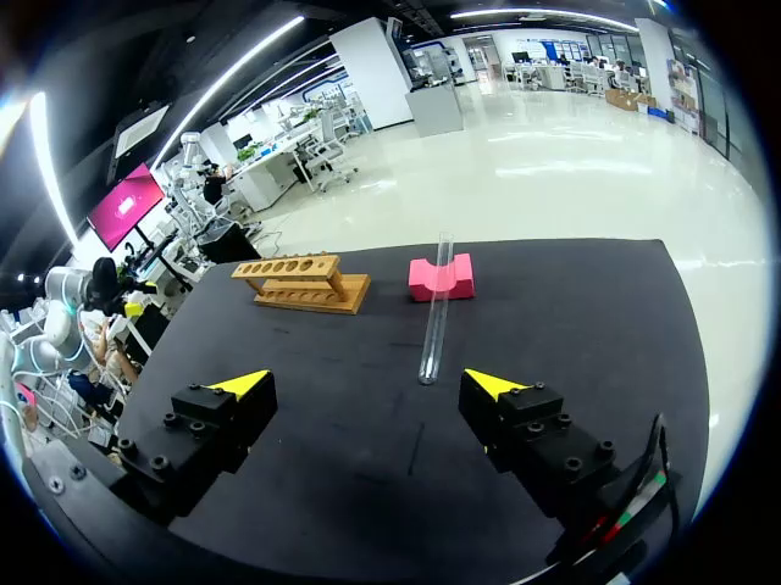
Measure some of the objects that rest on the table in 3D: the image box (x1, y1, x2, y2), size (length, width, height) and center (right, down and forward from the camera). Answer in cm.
pink block: [409, 254, 475, 302]; [8.0, 4.0, 4.0]; [6.8, -1.5, 32.9] cm

